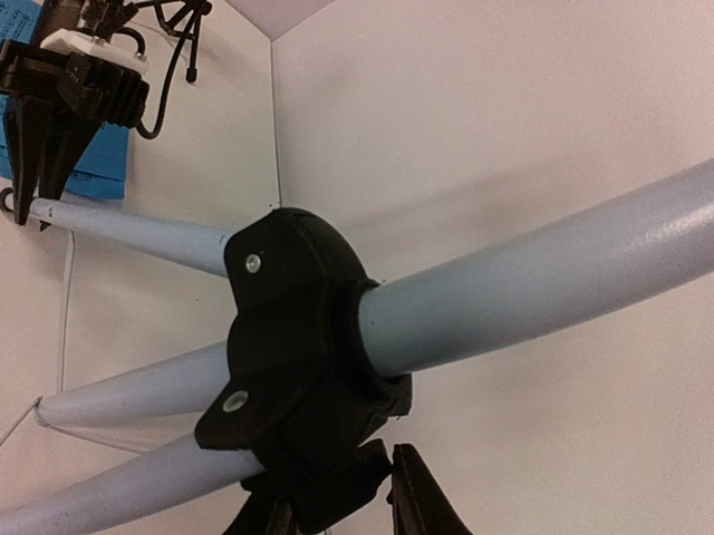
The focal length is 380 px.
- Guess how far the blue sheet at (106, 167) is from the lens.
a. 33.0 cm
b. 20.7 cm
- a. 33.0 cm
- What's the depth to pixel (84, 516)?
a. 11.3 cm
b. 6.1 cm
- b. 6.1 cm
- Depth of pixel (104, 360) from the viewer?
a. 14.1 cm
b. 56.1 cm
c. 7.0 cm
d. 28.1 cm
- d. 28.1 cm
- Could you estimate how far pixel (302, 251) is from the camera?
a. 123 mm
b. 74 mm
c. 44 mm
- b. 74 mm
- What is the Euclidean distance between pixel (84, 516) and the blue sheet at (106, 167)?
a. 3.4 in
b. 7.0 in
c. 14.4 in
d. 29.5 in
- c. 14.4 in
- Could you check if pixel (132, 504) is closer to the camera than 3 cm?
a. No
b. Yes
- a. No
